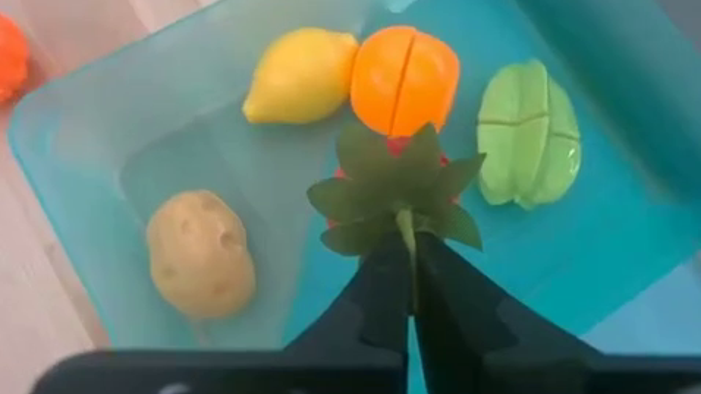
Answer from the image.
What's the z-distance of point (345, 299) from the camera? In m, please. Answer: 0.074
Could you estimate how far point (286, 73) is from the camera? In m, please. Answer: 0.217
closer to camera: point (10, 393) or point (362, 330)? Answer: point (362, 330)
Depth-wise, which is further back, point (31, 169) or point (137, 230)? Answer: point (137, 230)
What's the depth of point (543, 9) in this frame? In m, please. Answer: 0.255
